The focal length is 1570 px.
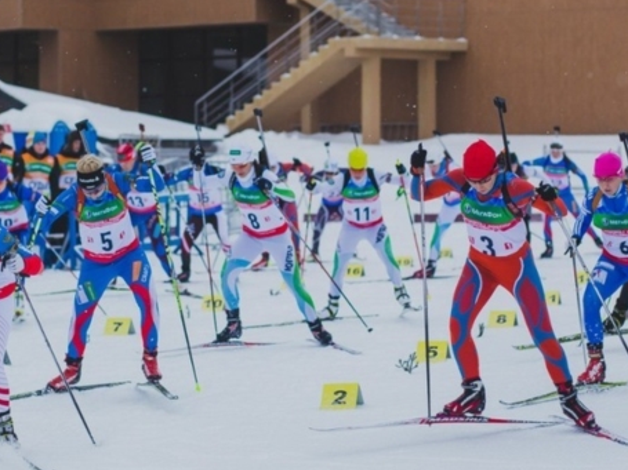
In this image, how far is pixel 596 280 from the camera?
1192 centimetres

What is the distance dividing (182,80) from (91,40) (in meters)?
2.75

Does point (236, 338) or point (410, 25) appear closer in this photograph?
point (236, 338)

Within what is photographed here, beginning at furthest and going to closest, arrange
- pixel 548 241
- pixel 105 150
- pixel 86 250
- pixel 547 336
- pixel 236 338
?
1. pixel 105 150
2. pixel 548 241
3. pixel 236 338
4. pixel 86 250
5. pixel 547 336

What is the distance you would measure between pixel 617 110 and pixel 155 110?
12.8m

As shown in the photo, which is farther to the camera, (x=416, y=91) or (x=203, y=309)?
(x=416, y=91)

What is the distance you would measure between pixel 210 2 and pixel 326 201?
712 inches

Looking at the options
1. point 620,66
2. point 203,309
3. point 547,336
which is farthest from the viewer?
point 620,66

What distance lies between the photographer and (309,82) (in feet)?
123

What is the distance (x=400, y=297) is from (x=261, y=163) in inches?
92.6

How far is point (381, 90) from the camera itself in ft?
132

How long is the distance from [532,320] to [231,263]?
4.95 metres

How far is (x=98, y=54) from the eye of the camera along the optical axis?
4172 cm

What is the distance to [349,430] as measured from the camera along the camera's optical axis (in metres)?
10.5

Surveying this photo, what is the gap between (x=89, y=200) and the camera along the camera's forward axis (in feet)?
39.4

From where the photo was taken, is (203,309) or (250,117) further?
(250,117)

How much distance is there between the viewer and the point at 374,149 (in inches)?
1437

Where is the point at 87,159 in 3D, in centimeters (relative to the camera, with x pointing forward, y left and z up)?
(1179, 170, 57)

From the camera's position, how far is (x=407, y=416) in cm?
1095

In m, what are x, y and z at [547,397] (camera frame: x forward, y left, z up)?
(11.06, -1.63, -1.14)

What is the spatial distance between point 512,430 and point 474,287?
98 cm

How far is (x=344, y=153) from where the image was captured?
35.5 m

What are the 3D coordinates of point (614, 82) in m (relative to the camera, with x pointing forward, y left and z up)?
(37.11, -7.03, 3.58)
